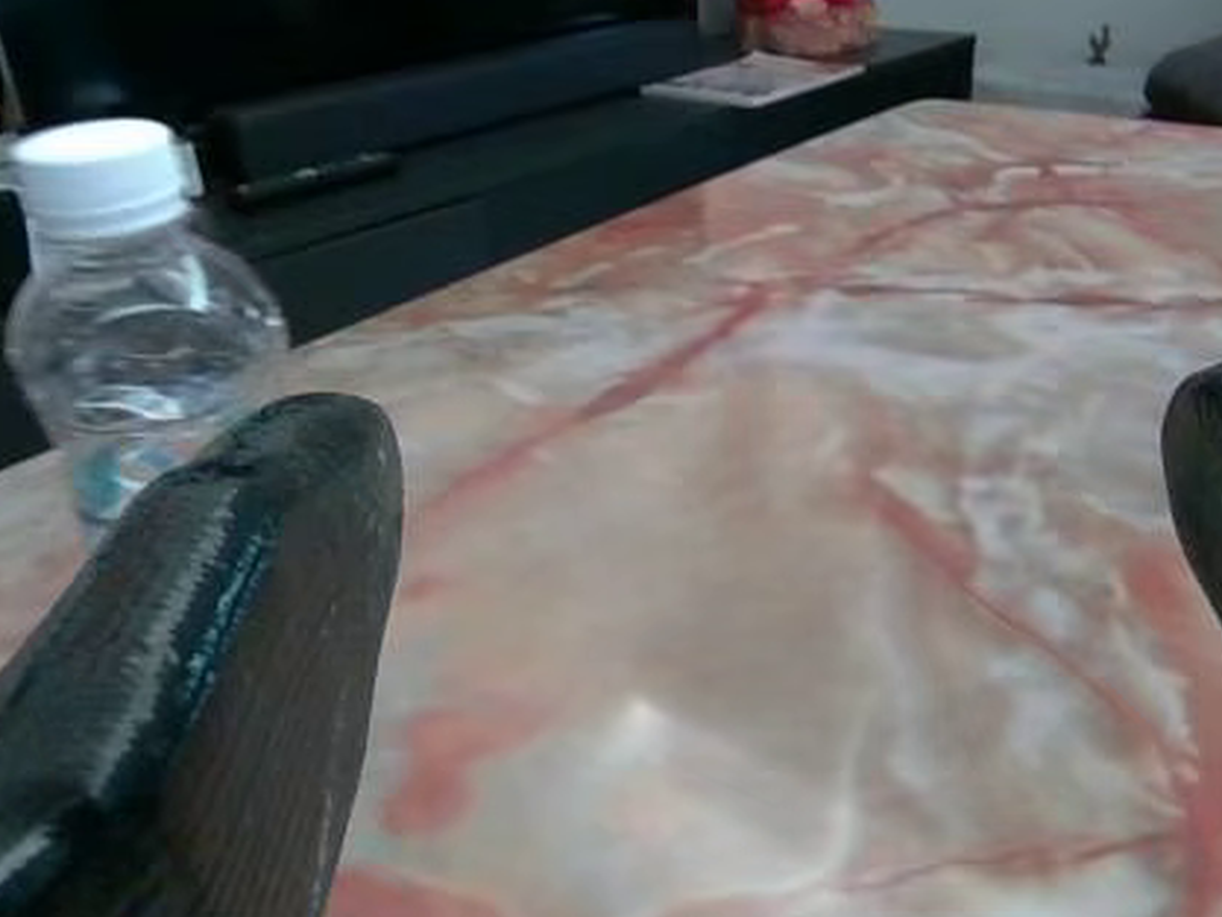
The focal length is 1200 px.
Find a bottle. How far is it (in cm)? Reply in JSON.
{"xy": [124, 303], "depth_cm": 22.6}
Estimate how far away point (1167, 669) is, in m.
0.278
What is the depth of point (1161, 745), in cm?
25.6
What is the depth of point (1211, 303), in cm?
47.0
